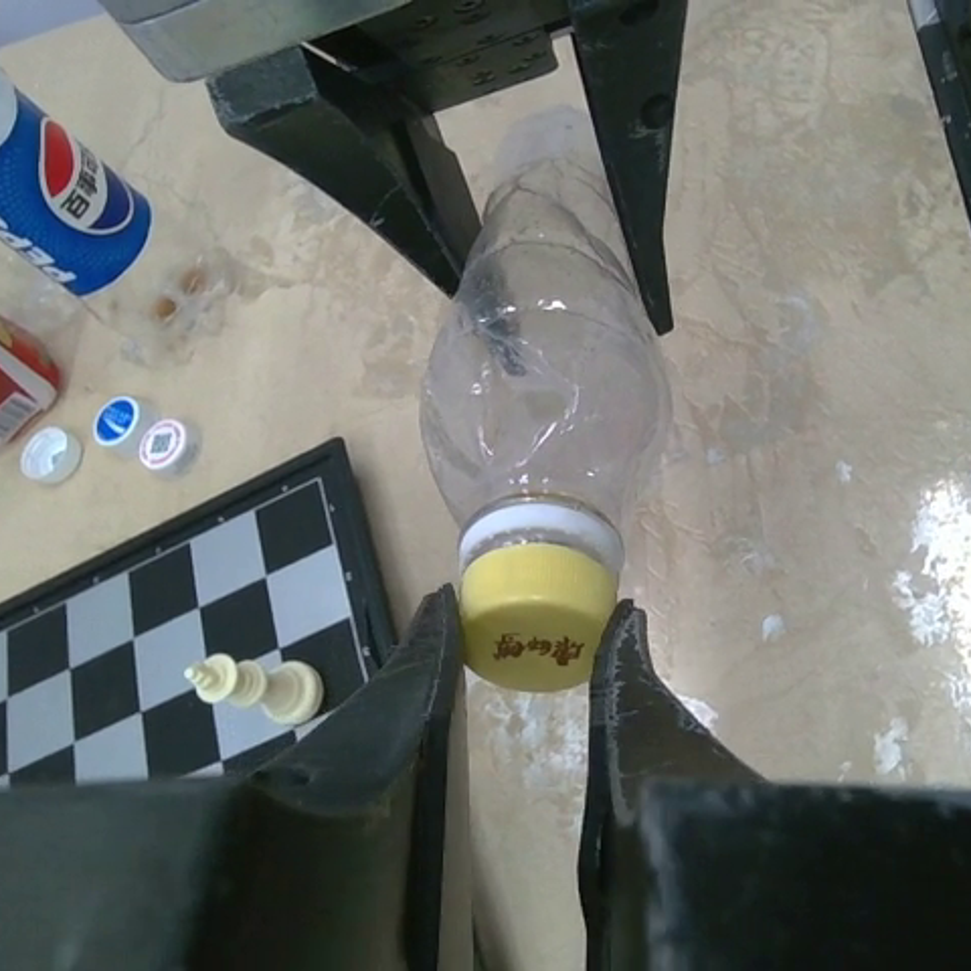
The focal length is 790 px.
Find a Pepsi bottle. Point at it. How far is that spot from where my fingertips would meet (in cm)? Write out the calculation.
Where the fingertips would meet: at (537, 622), depth ≈ 14.8 cm
Pepsi bottle: at (23, 172), depth ≈ 33.0 cm
Ahead = object depth - fingertip depth = 33.0 - 14.8 = 18.2 cm
Right of the fingertips ≈ -22.8 cm
Down from the fingertips ≈ -16.0 cm
Straight-line distance = sqrt(ahead^2 + right^2 + down^2) = sqrt(18.2^2 + (-22.8)^2 + (-16.0)^2) = 33.3 cm
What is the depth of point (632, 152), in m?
0.181
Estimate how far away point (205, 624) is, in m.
0.351
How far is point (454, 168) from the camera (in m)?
0.226
